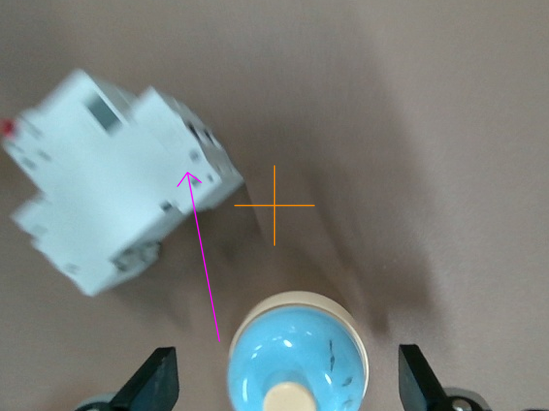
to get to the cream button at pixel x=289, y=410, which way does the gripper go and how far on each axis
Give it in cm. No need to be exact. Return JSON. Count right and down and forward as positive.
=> {"right_cm": 0, "down_cm": 1, "forward_cm": -3}
